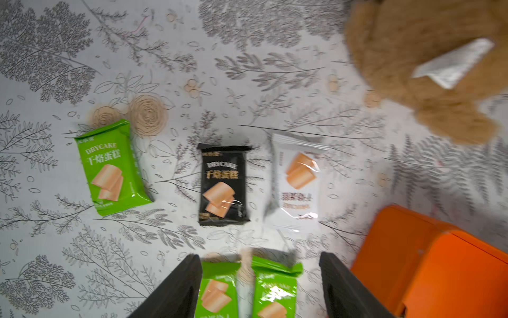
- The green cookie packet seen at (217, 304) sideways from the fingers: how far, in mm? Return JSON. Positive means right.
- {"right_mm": -39}
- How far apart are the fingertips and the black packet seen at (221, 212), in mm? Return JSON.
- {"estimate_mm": 86}
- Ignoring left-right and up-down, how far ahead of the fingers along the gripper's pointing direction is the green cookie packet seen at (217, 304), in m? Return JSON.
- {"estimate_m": 0.037}
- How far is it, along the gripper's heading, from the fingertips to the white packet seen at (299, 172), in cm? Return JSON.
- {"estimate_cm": 8.8}
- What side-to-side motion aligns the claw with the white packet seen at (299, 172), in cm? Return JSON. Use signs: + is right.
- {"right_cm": 4.1}
